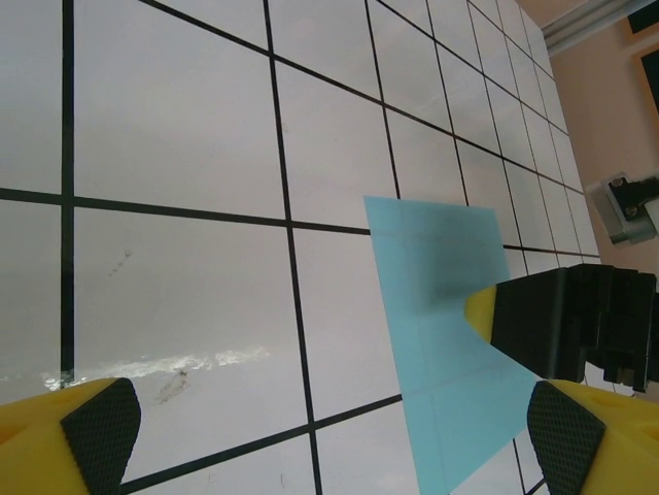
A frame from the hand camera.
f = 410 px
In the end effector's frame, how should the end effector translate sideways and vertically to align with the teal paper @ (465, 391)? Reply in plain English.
In gripper coordinates, pointing the fingers straight at the teal paper @ (465, 391) calls for a shift of 9.6 cm right and 14.5 cm down.
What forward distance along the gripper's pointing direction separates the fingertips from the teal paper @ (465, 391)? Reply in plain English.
The remaining forward travel before the fingers are even with the teal paper @ (465, 391) is 14.5 cm.
